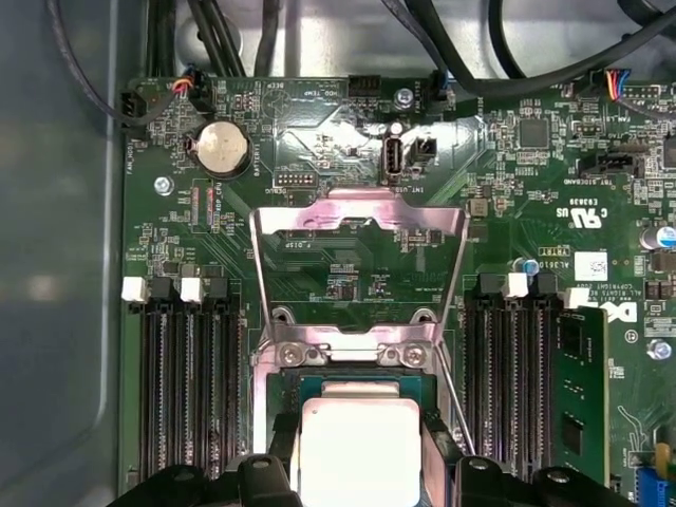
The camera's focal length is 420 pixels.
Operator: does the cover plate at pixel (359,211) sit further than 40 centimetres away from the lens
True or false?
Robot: False.
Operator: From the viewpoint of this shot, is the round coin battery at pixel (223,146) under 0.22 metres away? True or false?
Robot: True.
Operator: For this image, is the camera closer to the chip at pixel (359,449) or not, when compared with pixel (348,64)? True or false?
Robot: True.
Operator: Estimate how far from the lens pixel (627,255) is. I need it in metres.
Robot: 0.165 metres.
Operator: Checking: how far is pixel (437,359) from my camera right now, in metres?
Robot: 0.162 metres.
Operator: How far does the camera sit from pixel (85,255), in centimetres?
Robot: 14.5 centimetres.
